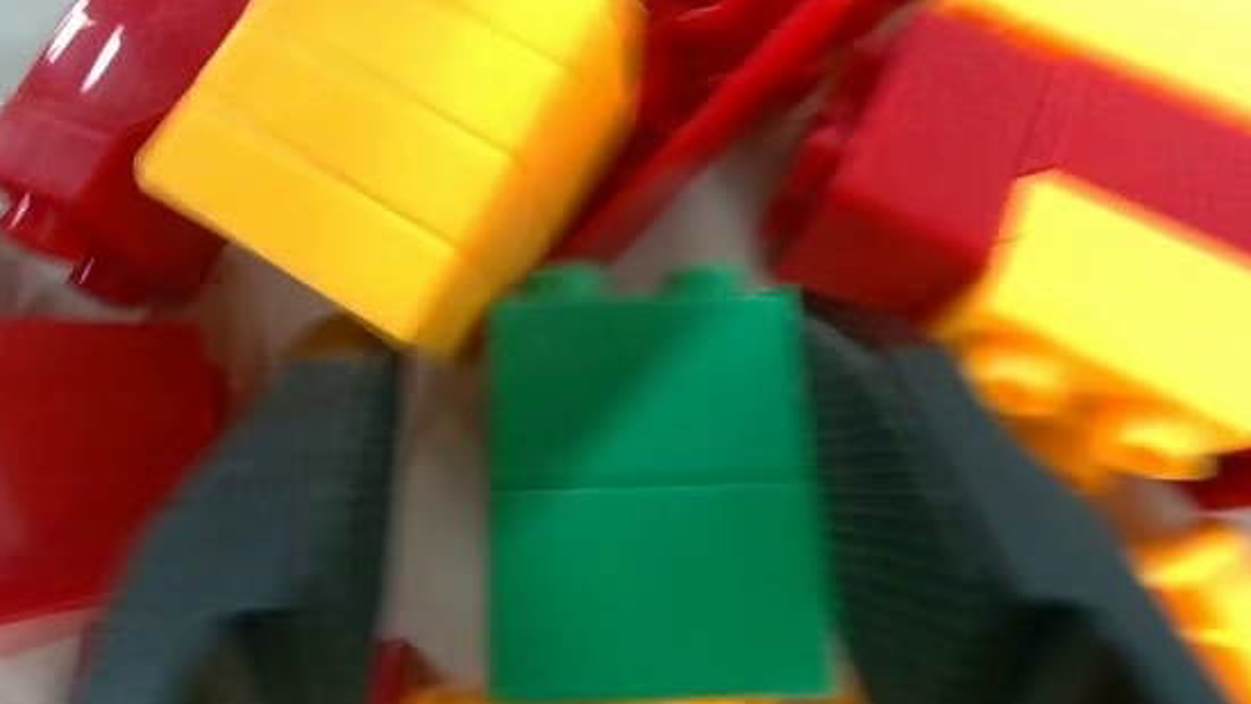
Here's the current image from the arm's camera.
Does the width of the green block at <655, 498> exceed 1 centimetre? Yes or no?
Yes
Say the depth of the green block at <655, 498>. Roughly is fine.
3 inches
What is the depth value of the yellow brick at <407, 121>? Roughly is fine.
3 inches
